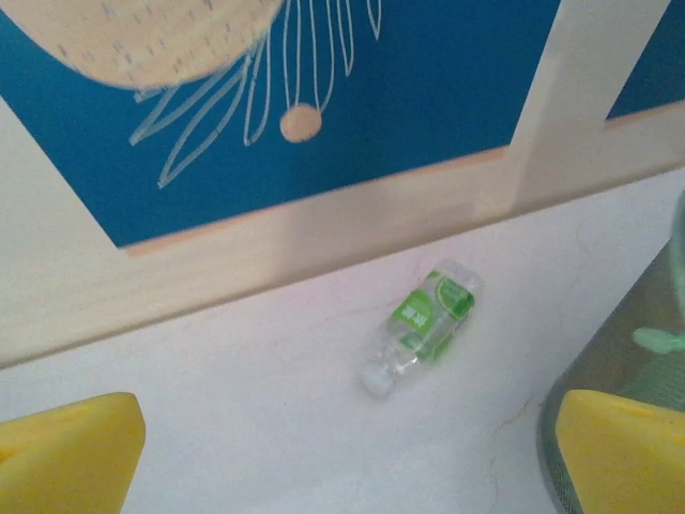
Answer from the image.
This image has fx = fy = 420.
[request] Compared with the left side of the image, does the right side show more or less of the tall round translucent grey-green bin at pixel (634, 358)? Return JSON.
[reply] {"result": "more"}
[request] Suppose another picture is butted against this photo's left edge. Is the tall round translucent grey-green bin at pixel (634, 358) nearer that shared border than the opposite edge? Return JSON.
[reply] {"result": "no"}
